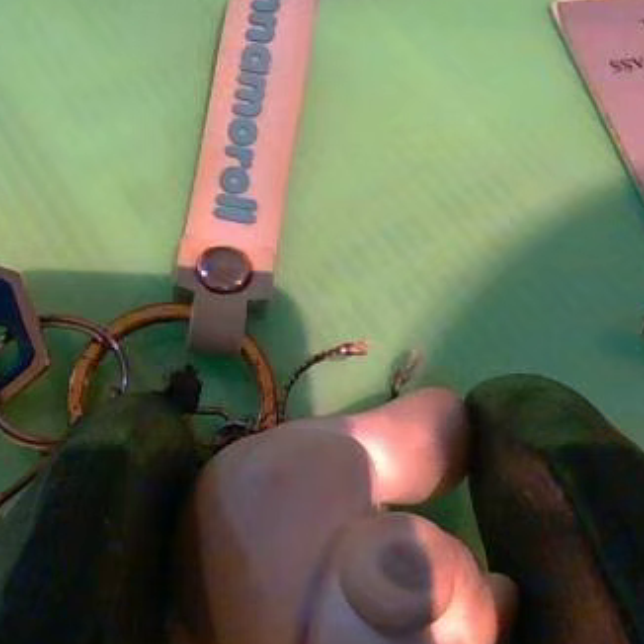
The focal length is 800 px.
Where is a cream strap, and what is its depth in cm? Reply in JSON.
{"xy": [228, 245], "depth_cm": 12.3}
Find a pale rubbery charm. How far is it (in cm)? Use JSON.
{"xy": [324, 601], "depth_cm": 8.1}
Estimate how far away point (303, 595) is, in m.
0.082
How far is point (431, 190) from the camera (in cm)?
14.4
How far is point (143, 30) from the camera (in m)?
0.151
